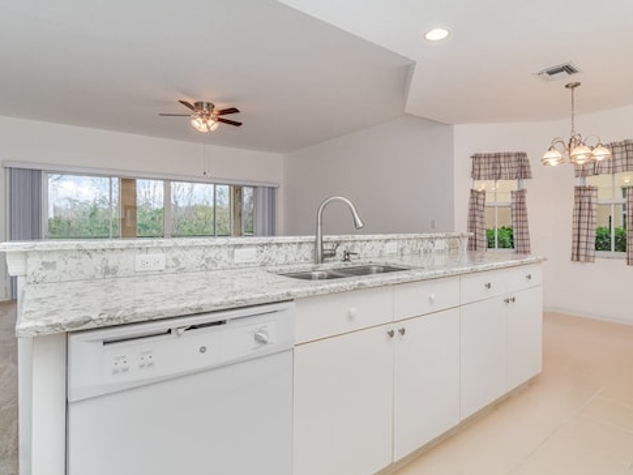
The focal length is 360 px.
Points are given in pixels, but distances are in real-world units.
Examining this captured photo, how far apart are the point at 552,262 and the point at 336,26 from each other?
13.3 feet

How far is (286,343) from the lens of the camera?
1.27 metres

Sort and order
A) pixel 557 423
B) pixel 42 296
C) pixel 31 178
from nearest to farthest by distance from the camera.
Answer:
pixel 42 296
pixel 557 423
pixel 31 178

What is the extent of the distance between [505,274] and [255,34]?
251 centimetres

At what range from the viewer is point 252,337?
3.93 feet

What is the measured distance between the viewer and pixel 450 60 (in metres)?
2.68

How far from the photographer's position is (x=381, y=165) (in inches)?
222

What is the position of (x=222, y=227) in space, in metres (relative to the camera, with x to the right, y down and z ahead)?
(-1.83, -0.21, 7.26)

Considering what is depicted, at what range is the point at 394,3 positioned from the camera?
1968 millimetres

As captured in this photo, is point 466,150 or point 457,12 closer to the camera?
point 457,12

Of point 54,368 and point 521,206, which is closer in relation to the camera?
point 54,368

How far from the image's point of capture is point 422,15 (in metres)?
2.07

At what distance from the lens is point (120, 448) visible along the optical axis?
1.02 meters

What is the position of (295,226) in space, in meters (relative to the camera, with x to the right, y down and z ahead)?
(-0.40, -0.24, 7.51)

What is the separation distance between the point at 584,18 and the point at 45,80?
4.79 meters

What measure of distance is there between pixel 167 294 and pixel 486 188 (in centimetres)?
466

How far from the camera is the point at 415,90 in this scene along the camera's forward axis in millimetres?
3337

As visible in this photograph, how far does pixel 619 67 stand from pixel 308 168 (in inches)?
200

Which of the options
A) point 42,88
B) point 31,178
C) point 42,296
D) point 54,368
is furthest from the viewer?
point 31,178

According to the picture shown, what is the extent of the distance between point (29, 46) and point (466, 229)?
4.90m

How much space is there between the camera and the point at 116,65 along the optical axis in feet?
11.2

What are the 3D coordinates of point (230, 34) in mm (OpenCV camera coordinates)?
(-656, -1575, 2779)

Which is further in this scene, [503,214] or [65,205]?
[65,205]
